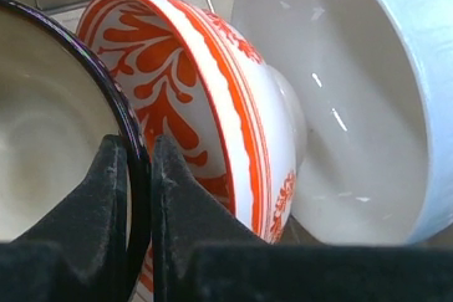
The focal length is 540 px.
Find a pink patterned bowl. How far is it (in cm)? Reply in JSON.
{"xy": [234, 101], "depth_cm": 15.0}
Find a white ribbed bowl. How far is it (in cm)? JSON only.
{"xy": [421, 40], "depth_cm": 15.9}
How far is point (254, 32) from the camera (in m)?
0.224
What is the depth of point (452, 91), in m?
0.158
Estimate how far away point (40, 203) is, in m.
0.184
